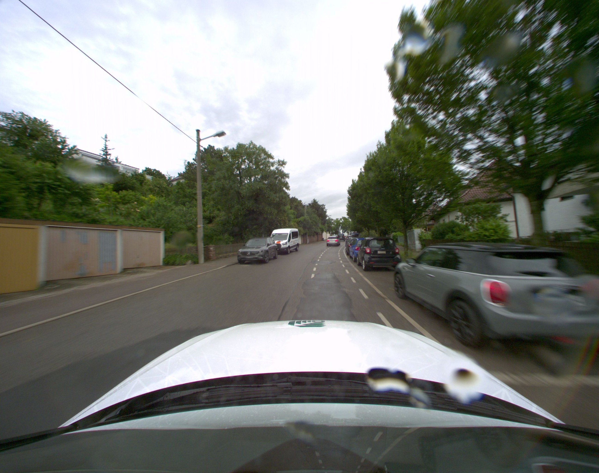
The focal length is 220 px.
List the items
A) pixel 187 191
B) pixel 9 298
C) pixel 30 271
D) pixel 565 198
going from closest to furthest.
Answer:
pixel 9 298 < pixel 30 271 < pixel 565 198 < pixel 187 191

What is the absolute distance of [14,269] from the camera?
724cm

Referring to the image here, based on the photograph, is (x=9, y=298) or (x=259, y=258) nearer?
(x=9, y=298)

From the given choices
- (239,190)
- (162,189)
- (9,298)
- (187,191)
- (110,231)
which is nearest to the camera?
(9,298)

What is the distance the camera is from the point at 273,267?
11.8 m

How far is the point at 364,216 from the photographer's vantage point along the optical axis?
22.5 meters

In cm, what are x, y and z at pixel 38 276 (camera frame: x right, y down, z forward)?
(-910, 140, 769)

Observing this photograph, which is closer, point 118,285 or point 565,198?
point 118,285

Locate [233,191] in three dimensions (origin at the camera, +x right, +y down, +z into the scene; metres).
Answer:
(-9.26, -5.65, 29.40)

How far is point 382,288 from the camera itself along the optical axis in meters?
6.74

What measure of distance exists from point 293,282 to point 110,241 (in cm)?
948

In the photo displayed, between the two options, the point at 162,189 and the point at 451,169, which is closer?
the point at 451,169

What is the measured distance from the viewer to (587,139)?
142 inches

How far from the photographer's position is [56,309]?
5.20 meters

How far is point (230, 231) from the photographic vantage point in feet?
89.5

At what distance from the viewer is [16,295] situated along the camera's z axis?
669cm

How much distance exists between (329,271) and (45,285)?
410 inches

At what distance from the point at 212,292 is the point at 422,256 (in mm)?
5796

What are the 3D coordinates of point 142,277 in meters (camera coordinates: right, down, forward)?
(-6.75, 1.74, 9.38)

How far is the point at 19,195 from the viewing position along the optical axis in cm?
1164

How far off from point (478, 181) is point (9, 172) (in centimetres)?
2472

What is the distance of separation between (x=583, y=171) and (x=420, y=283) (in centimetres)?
405

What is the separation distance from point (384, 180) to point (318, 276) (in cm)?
604
